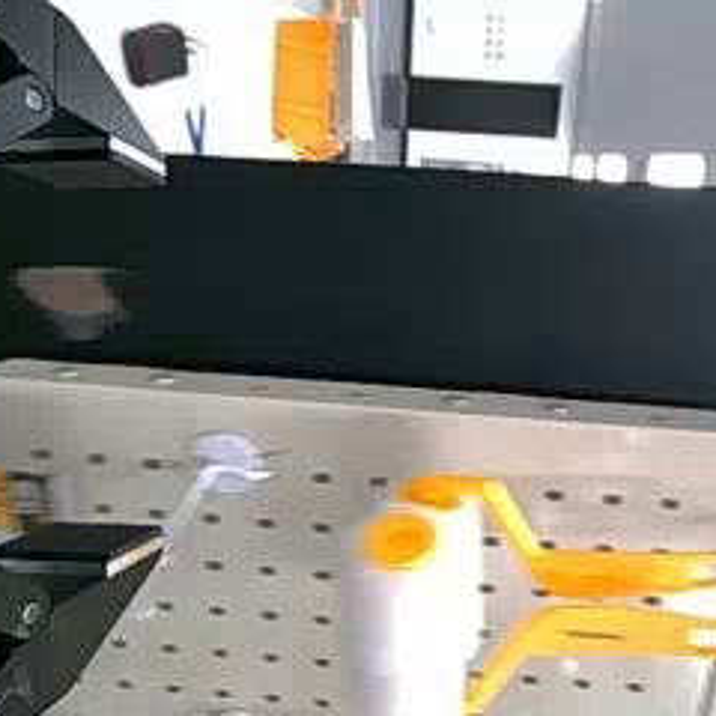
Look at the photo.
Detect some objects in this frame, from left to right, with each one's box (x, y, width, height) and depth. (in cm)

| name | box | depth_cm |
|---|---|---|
| orange box | [274, 18, 72, 143] | 169.9 |
| white bottle | [346, 501, 137, 215] | 20.2 |

